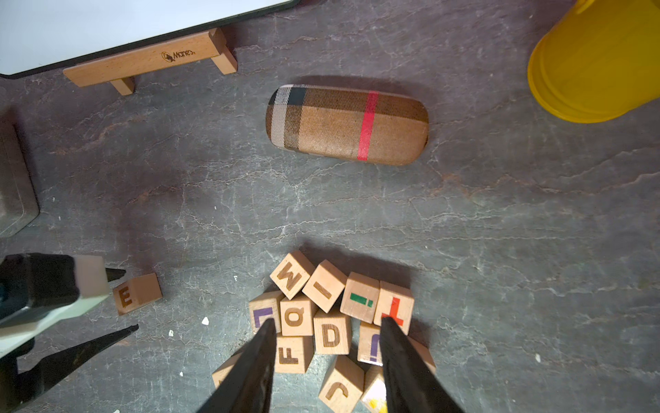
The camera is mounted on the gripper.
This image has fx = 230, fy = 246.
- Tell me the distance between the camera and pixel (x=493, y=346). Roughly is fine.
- 208mm
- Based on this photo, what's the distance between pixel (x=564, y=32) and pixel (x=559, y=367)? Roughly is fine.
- 253mm
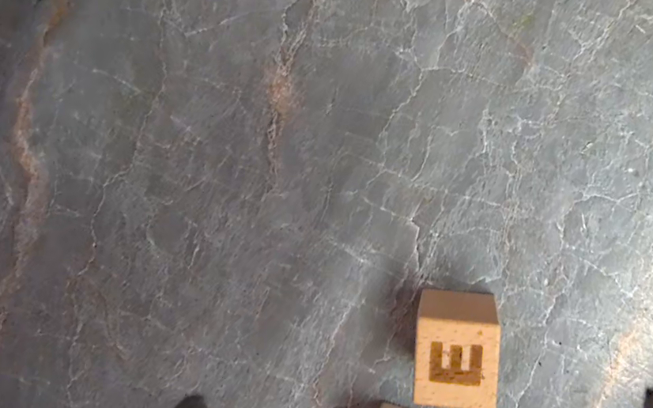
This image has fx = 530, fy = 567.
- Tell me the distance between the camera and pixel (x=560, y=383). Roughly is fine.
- 217mm
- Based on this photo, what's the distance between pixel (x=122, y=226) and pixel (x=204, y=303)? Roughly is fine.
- 47mm
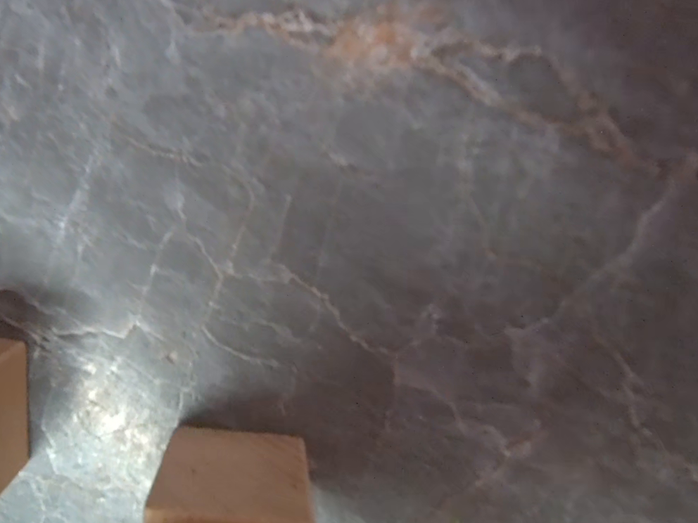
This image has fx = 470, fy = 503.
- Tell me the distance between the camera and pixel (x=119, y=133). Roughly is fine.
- 95mm
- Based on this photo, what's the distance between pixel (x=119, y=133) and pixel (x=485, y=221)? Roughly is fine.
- 79mm
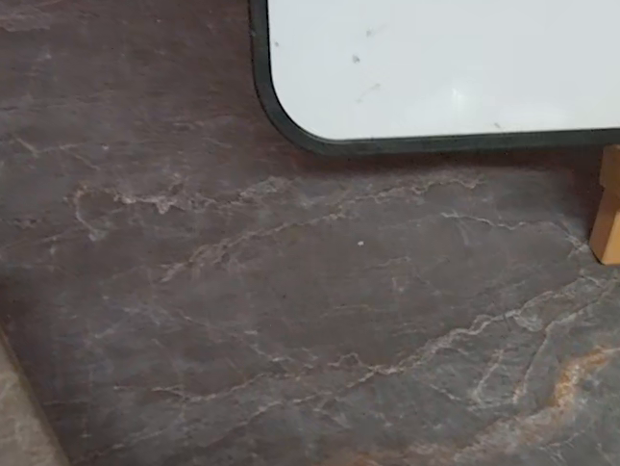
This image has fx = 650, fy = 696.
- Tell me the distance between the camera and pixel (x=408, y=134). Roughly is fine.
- 211mm
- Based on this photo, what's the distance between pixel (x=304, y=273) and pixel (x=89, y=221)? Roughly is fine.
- 83mm
